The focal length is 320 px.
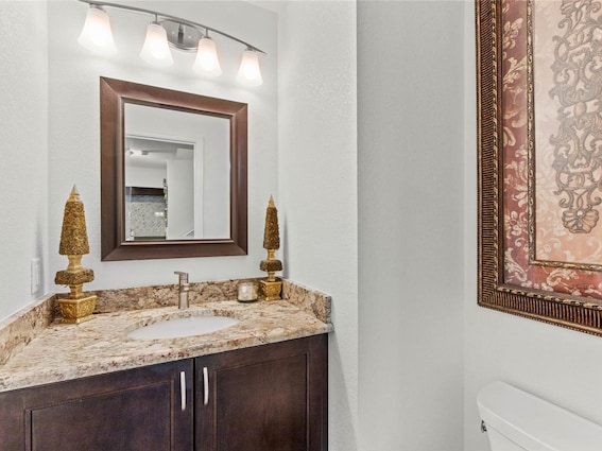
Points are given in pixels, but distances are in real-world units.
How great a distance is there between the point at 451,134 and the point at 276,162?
88 cm

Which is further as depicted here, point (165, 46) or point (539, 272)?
point (165, 46)

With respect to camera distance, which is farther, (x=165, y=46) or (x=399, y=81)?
(x=165, y=46)

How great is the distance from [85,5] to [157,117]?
1.66ft

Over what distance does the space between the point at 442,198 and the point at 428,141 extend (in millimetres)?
237

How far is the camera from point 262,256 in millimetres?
1731

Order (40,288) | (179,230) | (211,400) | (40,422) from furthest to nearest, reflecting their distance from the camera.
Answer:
(179,230), (40,288), (211,400), (40,422)

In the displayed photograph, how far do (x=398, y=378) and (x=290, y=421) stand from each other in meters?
0.43

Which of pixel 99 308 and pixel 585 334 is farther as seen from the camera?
pixel 99 308

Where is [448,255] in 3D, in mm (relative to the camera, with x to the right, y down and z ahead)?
(610, 123, 1302)

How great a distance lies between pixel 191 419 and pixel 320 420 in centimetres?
48

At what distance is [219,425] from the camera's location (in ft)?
3.49

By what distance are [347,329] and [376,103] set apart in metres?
0.82

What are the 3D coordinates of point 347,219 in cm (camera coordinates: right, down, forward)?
(17, -2, 116)

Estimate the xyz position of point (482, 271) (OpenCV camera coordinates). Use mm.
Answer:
(729, 183, 1259)

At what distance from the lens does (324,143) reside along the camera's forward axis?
4.30 ft

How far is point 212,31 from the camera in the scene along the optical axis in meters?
1.59

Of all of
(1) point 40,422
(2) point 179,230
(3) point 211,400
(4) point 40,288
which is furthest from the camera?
(2) point 179,230

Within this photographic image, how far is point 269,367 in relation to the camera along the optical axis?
1141 millimetres

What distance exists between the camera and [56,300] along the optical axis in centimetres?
132

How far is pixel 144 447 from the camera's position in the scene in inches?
38.4

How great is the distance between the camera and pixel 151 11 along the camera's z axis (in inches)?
58.5

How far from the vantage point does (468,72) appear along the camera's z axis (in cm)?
133
